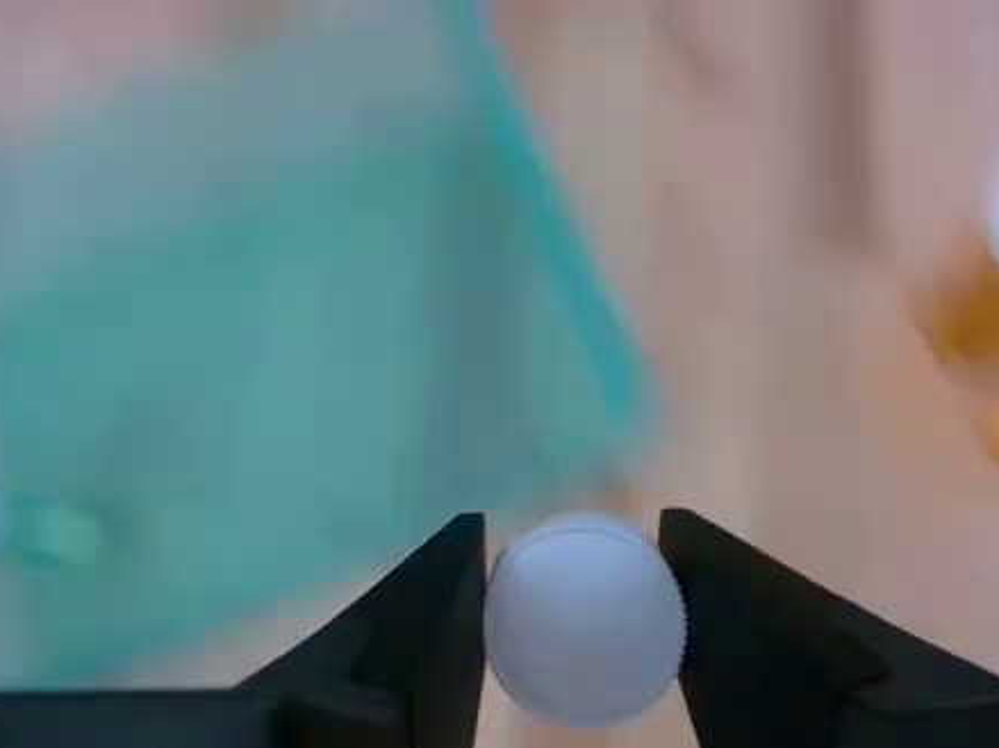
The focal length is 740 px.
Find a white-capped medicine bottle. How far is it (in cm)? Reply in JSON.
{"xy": [581, 619], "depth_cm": 9.2}
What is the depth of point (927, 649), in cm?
6.4
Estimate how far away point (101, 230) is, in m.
0.33
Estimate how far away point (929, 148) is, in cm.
27.7
